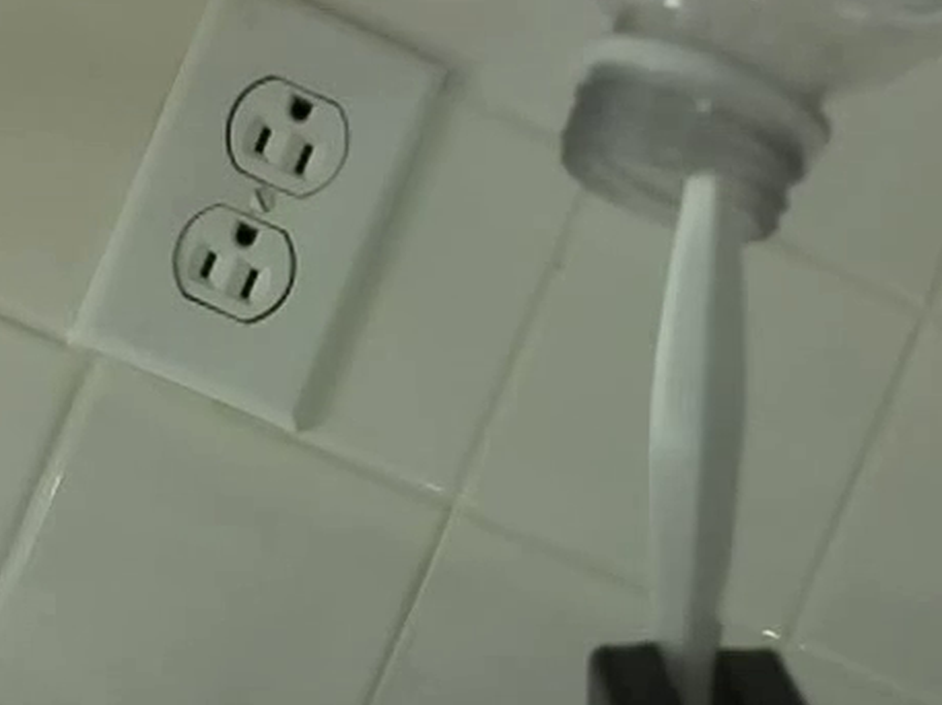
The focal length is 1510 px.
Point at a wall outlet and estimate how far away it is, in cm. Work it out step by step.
Pixel: (260, 200)
Edges: (190, 389), (341, 19)
Apparent size = √((341 - 190)² + (389 - 19)²) = 400 px
Physical size ≈ 11.2 cm
Distance = focal length · physical size / apparent size = 1510 · 11.2 / 400 = 42.3 cm
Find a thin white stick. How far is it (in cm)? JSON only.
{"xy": [699, 400], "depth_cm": 17.1}
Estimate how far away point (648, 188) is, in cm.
16.5
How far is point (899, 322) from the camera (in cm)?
45.6
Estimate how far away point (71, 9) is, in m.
0.417
